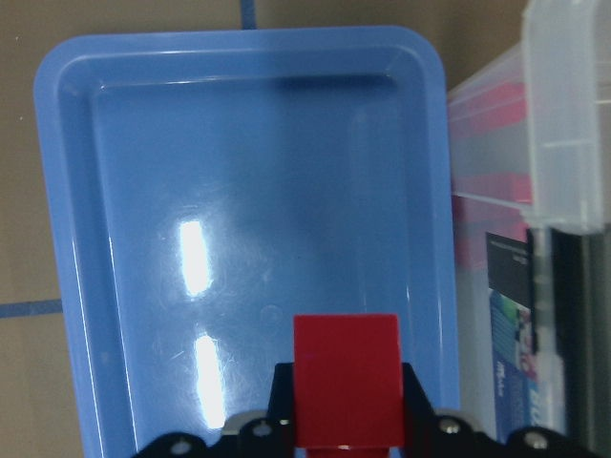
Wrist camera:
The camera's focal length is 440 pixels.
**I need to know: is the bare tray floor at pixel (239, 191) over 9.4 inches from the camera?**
Yes.

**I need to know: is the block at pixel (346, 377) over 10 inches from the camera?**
No.

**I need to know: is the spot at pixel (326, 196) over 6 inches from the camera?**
Yes.

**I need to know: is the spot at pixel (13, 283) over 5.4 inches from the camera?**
Yes.

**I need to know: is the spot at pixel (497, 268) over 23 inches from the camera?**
No.

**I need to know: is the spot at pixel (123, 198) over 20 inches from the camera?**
No.

